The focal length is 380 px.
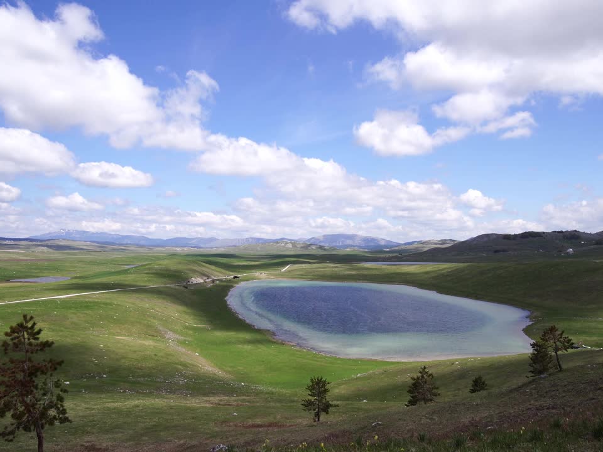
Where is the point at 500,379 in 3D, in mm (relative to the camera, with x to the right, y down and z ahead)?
(24702, 19034, 47253)

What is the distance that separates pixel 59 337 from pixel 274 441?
5711cm

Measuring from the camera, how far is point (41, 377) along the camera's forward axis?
50261 mm

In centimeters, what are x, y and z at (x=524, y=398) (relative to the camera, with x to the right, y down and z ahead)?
(1447, 1118, 2471)

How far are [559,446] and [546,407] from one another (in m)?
7.97

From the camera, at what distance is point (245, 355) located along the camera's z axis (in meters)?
76.0

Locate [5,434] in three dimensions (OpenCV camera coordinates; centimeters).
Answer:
(-1613, 1136, 2117)

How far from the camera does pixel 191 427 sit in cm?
3107

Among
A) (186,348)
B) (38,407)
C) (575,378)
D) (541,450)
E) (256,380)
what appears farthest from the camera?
(186,348)

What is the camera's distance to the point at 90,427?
3162 centimetres

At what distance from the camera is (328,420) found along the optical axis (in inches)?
1290

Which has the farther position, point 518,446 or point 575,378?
point 575,378

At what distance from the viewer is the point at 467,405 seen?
26.7 m

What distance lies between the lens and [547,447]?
541 inches

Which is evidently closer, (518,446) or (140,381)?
(518,446)

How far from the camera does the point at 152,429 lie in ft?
103

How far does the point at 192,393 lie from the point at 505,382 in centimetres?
3846

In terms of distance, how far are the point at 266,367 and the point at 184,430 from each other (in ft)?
134

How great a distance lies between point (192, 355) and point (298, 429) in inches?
1905

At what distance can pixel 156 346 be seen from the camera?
69.8 m

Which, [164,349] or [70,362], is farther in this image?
[164,349]

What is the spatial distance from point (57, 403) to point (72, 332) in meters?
54.4

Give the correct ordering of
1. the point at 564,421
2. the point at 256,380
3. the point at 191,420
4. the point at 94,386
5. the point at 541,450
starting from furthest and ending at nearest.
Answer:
the point at 256,380, the point at 94,386, the point at 191,420, the point at 564,421, the point at 541,450
